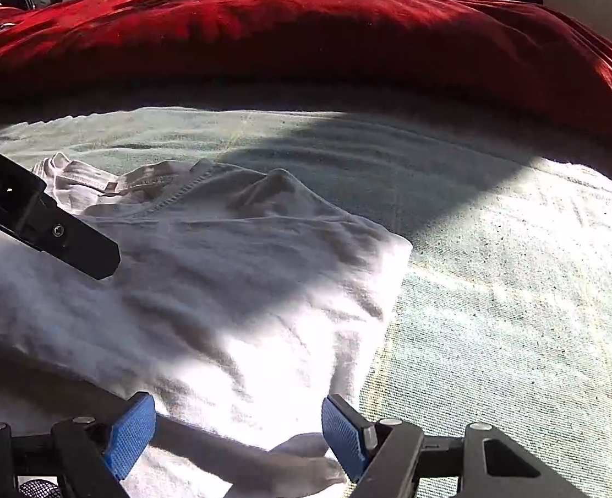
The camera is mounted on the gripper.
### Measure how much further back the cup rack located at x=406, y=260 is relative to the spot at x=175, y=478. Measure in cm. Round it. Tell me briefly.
No cup rack in view, so I can't say.

### Point to the red blanket.
x=282, y=39

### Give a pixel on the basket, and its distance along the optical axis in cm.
This photo doesn't show any basket.

### Give me the depth of the spot at x=415, y=347. Measure in cm. Round it. Answer in a sentence.
Relative to the camera, the spot at x=415, y=347 sits at a depth of 21 centimeters.

